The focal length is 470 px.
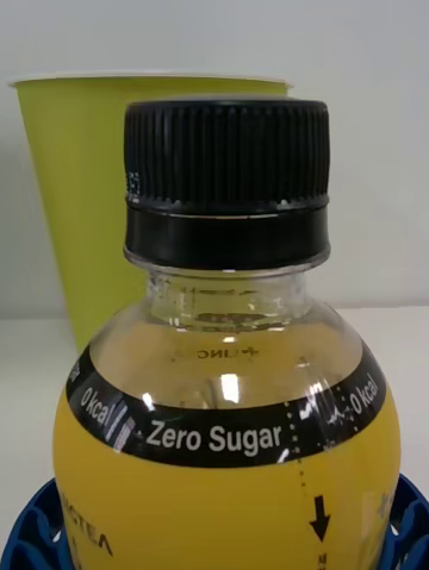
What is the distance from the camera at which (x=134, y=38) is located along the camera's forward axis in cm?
42.1

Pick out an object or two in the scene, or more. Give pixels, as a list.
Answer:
- cap (228, 171)

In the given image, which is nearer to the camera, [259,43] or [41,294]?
[259,43]

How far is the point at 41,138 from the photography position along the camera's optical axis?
305 millimetres

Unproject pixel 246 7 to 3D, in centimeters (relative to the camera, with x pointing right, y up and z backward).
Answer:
(2.8, 24.6, -41.8)

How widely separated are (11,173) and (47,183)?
15.8cm

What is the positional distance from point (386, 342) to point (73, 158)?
1.072 feet

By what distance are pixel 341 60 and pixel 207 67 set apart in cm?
12.6

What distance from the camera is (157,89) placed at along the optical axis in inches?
10.52

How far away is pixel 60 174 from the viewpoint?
0.31 meters

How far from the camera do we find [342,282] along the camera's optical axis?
523mm

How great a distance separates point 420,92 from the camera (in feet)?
1.48

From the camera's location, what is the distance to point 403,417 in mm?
334

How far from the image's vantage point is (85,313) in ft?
1.16

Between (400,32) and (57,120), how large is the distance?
1.095 feet

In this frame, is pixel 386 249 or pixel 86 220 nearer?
pixel 86 220

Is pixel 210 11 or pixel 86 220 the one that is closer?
pixel 86 220

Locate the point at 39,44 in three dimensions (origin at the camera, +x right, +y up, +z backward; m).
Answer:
(-0.154, 0.213, -0.419)
